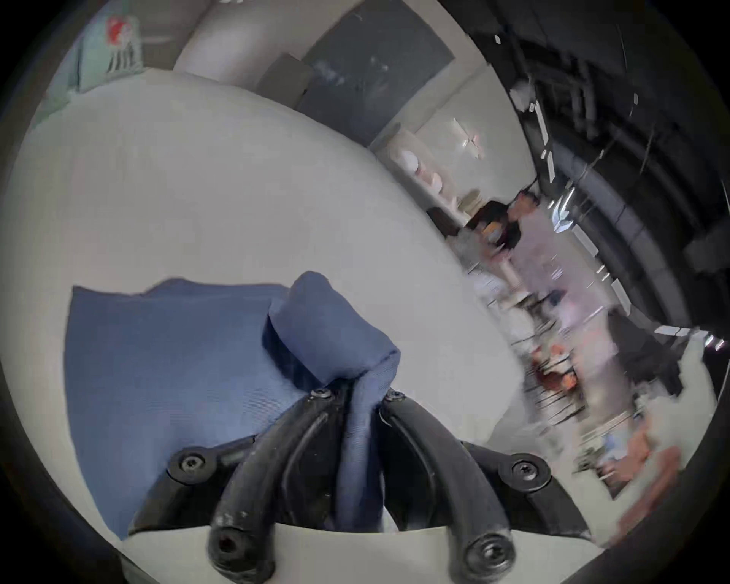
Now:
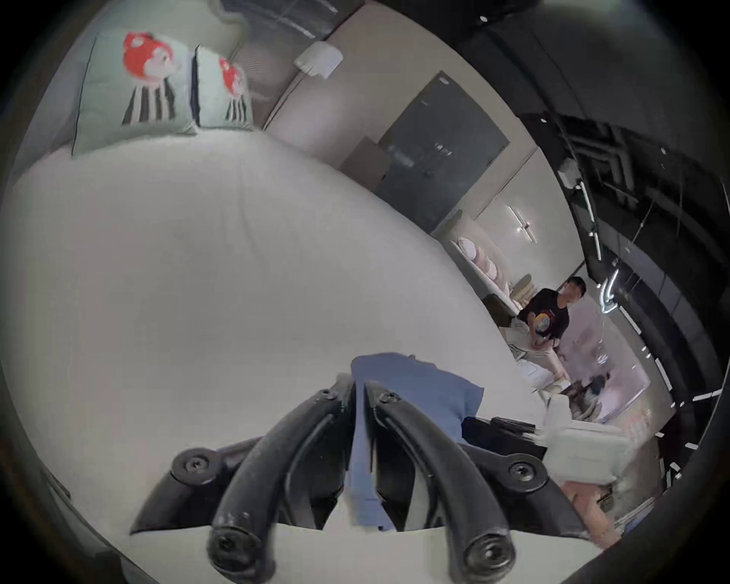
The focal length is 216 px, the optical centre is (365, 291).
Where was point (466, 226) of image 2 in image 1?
[405, 139]
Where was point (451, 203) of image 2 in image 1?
[387, 116]
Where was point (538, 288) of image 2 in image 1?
[486, 199]
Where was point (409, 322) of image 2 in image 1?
[268, 224]
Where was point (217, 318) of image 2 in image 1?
out of view
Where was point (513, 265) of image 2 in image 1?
[459, 179]
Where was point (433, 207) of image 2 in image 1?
[367, 121]
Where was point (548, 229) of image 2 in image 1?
[497, 146]
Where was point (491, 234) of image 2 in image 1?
[434, 148]
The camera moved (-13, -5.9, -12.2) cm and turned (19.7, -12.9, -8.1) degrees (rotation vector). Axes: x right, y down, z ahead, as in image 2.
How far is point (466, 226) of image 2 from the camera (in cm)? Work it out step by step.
In image 1: (405, 139)
Lens distortion: too large to triangulate
Depth ≈ 287.0 cm
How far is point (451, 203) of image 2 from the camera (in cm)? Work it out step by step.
In image 1: (387, 116)
Lens distortion: too large to triangulate
Depth ≈ 287.8 cm
